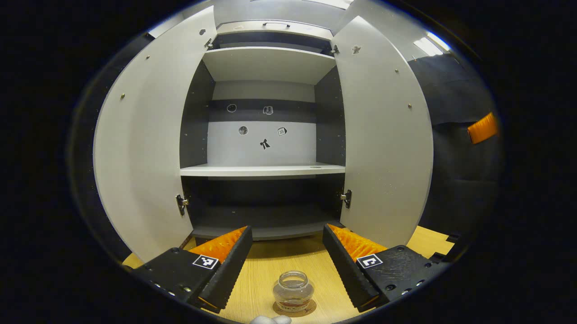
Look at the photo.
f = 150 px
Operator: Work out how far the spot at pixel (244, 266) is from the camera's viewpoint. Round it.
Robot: Roughly 32 centimeters
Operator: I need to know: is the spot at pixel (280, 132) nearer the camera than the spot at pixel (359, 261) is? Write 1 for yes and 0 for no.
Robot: 0
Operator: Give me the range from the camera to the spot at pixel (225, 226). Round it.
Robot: Roughly 37 centimeters
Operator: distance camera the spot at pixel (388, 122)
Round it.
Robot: Roughly 23 centimeters
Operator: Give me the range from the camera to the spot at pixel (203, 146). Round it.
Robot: Roughly 49 centimeters
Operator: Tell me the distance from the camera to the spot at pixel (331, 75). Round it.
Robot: Roughly 43 centimeters
